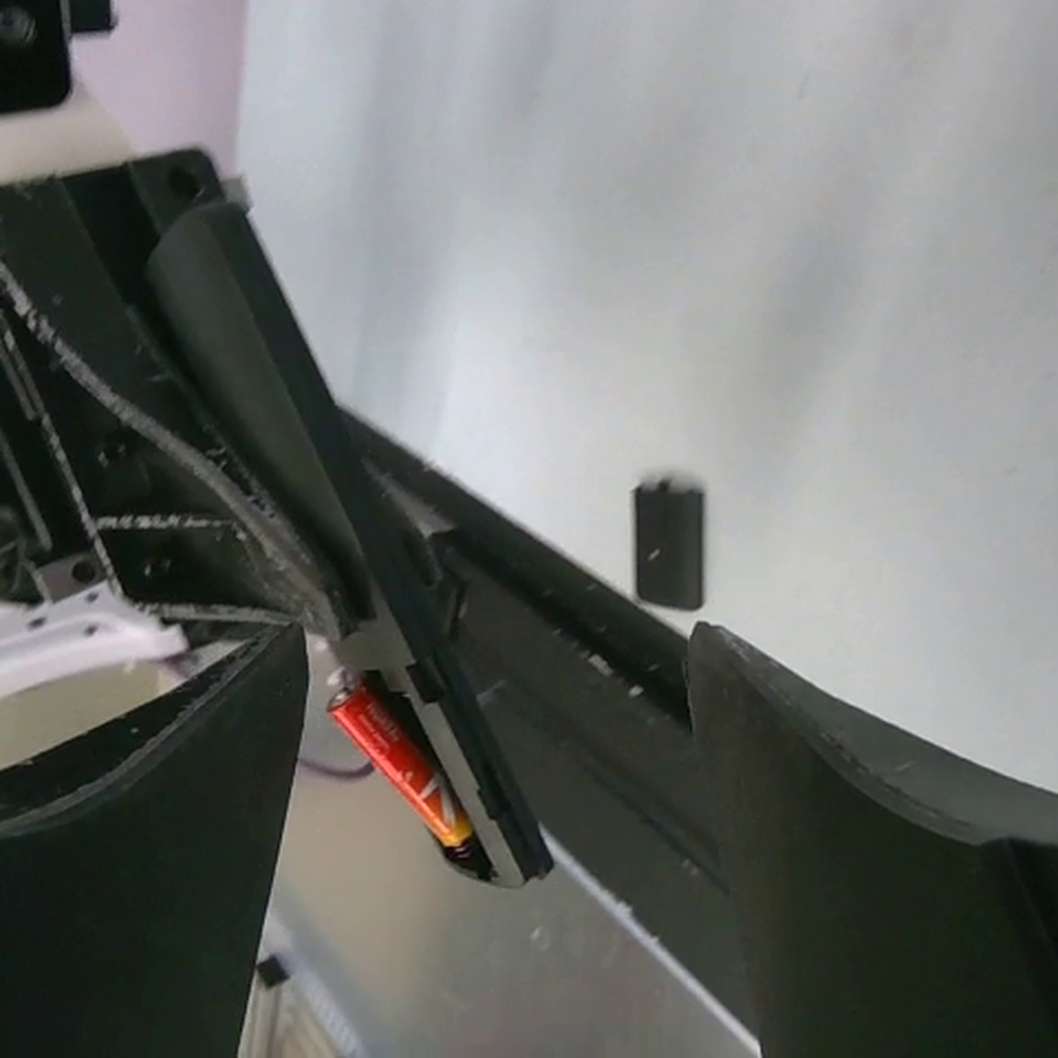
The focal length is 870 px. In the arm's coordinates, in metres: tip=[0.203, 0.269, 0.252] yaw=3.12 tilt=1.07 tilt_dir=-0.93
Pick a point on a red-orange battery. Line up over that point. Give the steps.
Red-orange battery: at (395, 763)
Where the gripper would land: (998, 521)
Offset right in the picture ≈ -0.038 m
Offset up in the picture ≈ -0.036 m
Picture right, in the arm's axes = (cos(yaw), sin(yaw)) = (cos(3.12), sin(3.12)) = (-1.000, 0.022)
Picture up, in the arm's axes = (-sin(yaw), cos(yaw)) = (-0.022, -1.000)
Move = offset right × picture right + offset up × picture up = -0.038 × (-1.000, 0.022) + (-0.036) × (-0.022, -1.000) = (0.039, 0.035) m
Goal = tip + move = (0.203, 0.269) + (0.039, 0.035) = (0.242, 0.304) m
Distance to move = √(0.039² + 0.035²) = 0.052 m
Lined up before the move (within 0.02 m)? 0.052 ≥ 0.02, so no
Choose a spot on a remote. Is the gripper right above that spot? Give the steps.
Remote: at (461, 759)
Where the gripper would land: (998, 521)
Offset right in the picture ≈ -0.021 m
Offset up in the picture ≈ -0.031 m
Picture right, in the arm's axes = (cos(yaw), sin(yaw)) = (cos(3.12), sin(3.12)) = (-1.000, 0.022)
Picture up, in the arm's axes = (-sin(yaw), cos(yaw)) = (-0.022, -1.000)
Move = offset right × picture right + offset up × picture up = -0.021 × (-1.000, 0.022) + (-0.031) × (-0.022, -1.000) = (0.022, 0.031) m
Goal = tip + move = (0.203, 0.269) + (0.022, 0.031) = (0.225, 0.300) m
Distance to move = √(0.022² + 0.031²) = 0.038 m
Lined up (within 0.02 m)? 0.038 ≥ 0.02, so no
